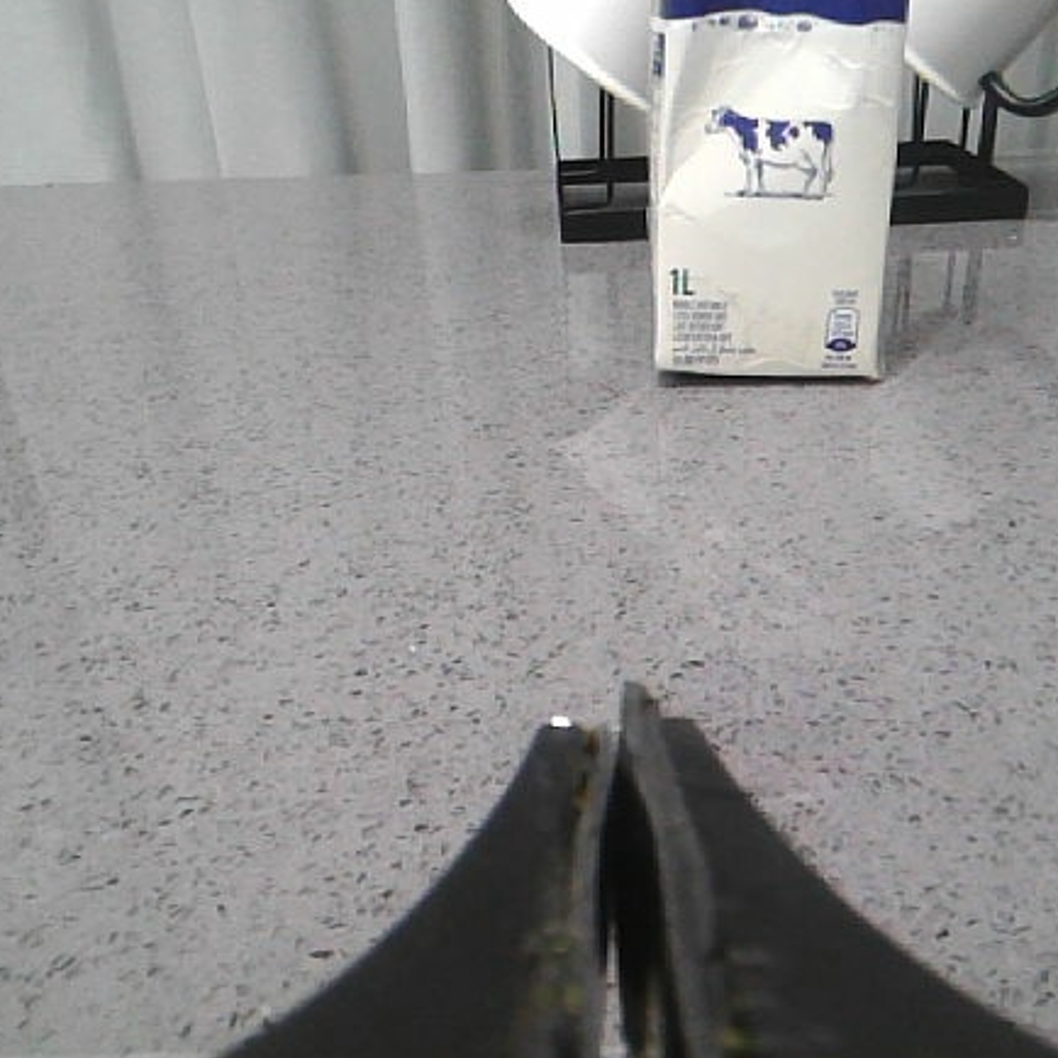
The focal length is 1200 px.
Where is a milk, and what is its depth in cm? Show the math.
Position in the image: (771, 203)
Edges: (652, 187), (893, 187)
Size in pixels = 893 − 652 = 241 px
Physical size ≈ 7.2 cm
Depth = focal length × physical size ÷ size in pixels = 1200 × 7.2 ÷ 241 = 35.9 cm
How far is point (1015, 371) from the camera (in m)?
0.40
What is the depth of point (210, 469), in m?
0.35
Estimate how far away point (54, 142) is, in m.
0.73
